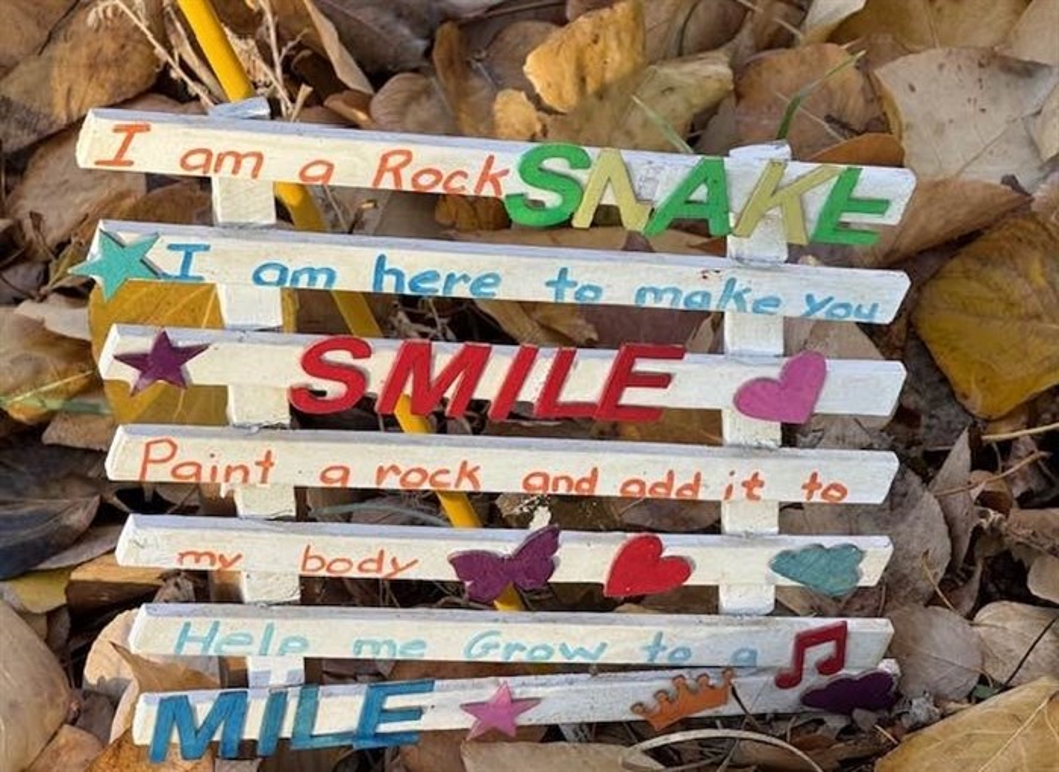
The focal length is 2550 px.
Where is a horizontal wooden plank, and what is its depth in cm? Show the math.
Location: (423, 164)
Edges: (78, 140), (908, 194)
Span in the image = √((908 − 78)² + (194 − 140)²) = 832 px
Physical span ≈ 26.3 cm
Distance = focal length × physical span ÷ span in the image = 2550 × 26.3 ÷ 832 = 80.6 cm
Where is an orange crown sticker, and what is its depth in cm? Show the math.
Location: (687, 700)
Edges: (640, 716), (734, 678)
Span in the image = √((734 − 640)² + (716 − 678)²) = 101 px
Physical span ≈ 3.6 cm
Distance = focal length × physical span ÷ span in the image = 2550 × 3.6 ÷ 101 = 90.9 cm
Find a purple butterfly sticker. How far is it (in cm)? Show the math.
Location: (508, 566)
Edges: (461, 580), (558, 550)
Span in the image = √((558 − 461)² + (580 − 550)²) = 102 px
Physical span ≈ 3.5 cm
Distance = focal length × physical span ÷ span in the image = 2550 × 3.5 ÷ 102 = 87.5 cm
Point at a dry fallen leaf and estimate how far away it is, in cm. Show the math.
Location: (940, 218)
Edges: (853, 259), (1009, 188)
Span in the image = √((1009 − 853)² + (259 − 188)²) = 171 px
Physical span ≈ 6.5 cm
Distance = focal length × physical span ÷ span in the image = 2550 × 6.5 ÷ 171 = 96.9 cm
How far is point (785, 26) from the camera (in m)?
1.012
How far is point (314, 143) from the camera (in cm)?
80.3
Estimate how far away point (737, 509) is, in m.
0.888
